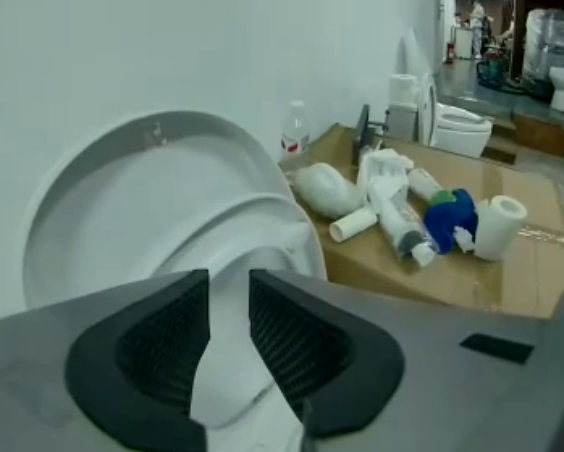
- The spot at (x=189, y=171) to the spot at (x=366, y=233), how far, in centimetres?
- 39.9 centimetres
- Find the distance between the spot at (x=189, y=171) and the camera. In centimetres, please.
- 25.8 centimetres
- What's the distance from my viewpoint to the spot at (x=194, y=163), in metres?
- 0.260 metres
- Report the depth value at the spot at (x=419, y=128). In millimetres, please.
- 942 millimetres
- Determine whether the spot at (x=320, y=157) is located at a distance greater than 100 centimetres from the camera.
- no
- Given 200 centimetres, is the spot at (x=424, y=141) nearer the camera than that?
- yes
